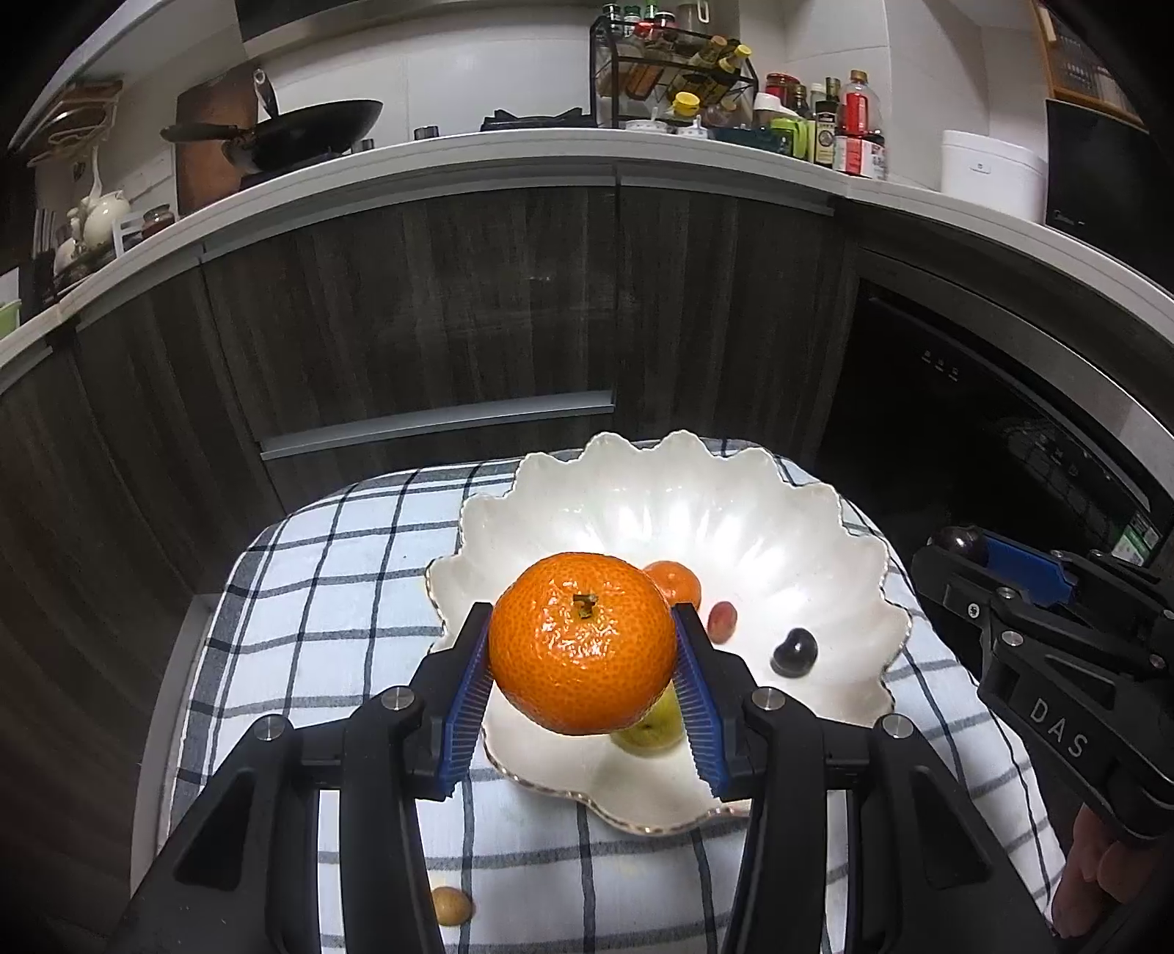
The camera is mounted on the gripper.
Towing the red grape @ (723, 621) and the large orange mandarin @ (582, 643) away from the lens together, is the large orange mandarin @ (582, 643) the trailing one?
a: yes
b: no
a
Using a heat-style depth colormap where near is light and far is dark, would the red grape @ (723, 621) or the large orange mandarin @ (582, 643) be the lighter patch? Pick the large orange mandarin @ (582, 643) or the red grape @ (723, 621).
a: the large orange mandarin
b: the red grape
a
